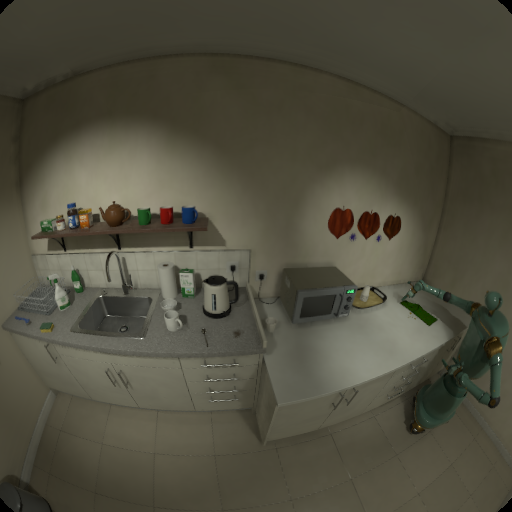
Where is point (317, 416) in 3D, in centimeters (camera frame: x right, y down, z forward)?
(38.7, 101.1, 103.2)

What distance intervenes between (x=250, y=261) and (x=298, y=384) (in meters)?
0.88

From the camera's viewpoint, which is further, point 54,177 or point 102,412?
point 102,412

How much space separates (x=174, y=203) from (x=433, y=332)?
212.8cm

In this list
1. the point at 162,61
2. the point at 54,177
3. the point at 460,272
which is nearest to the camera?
the point at 162,61

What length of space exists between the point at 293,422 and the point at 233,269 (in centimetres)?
109.2

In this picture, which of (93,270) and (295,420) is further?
(93,270)

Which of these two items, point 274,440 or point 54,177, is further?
point 274,440

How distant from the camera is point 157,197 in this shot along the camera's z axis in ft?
3.95

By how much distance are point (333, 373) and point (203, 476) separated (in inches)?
46.06

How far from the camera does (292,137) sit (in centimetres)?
120.4

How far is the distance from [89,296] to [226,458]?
1.55 meters

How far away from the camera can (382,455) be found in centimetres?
91.2

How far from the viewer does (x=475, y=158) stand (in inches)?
44.02

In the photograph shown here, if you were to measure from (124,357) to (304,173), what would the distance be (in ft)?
5.20

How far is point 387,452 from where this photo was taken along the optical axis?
924mm

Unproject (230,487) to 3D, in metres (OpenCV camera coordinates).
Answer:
(-0.169, 1.536, 0.793)

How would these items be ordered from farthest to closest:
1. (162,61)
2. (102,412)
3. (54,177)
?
(102,412) > (54,177) > (162,61)

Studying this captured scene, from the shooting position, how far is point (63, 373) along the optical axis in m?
0.93

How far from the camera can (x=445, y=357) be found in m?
1.33

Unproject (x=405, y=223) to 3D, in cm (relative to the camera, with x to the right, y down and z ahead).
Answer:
(140.4, -30.5, 163.7)

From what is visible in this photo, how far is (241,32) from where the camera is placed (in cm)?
66.9

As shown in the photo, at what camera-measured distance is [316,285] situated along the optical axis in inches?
52.11
